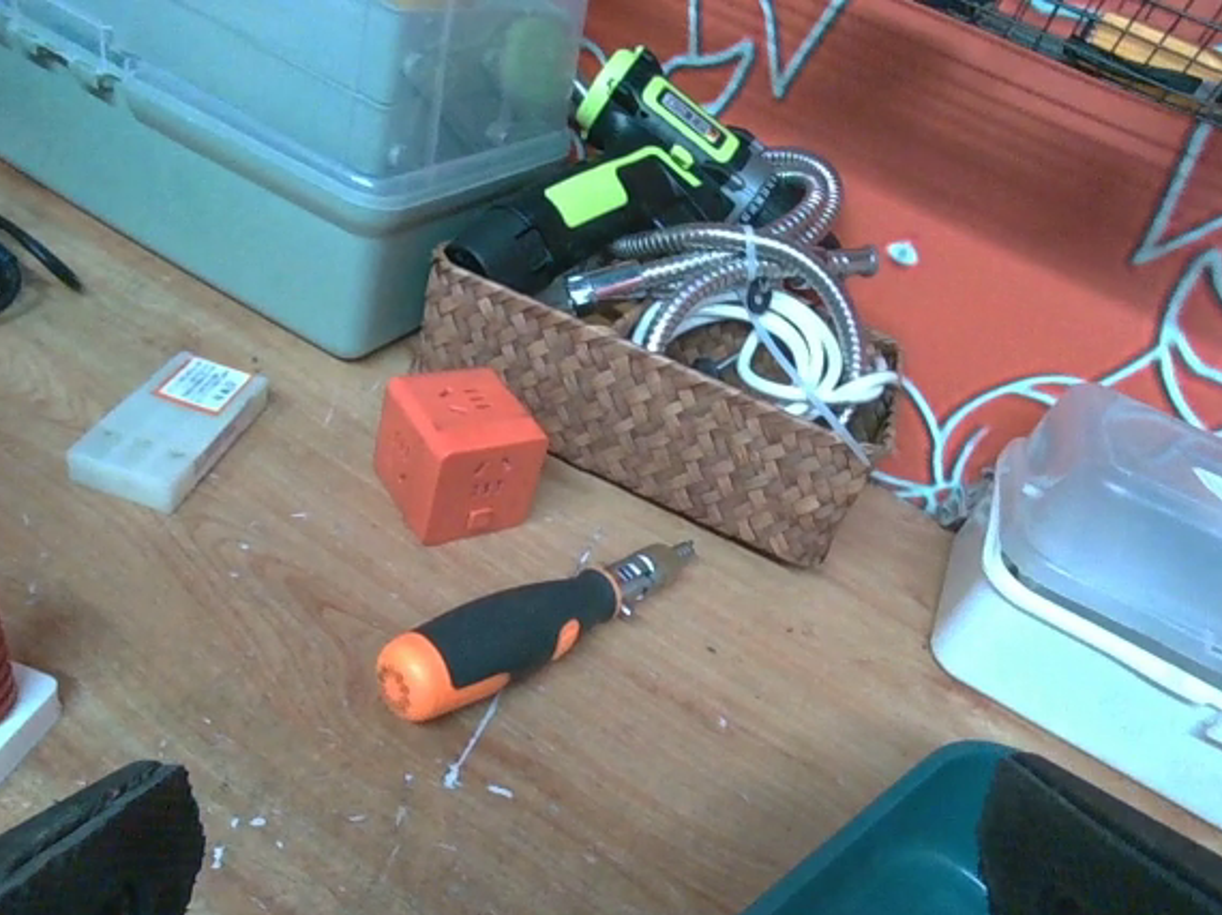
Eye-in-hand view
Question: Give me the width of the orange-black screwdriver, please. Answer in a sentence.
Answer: A gripper closing on the orange-black screwdriver needs an opening of about 3.4 cm.

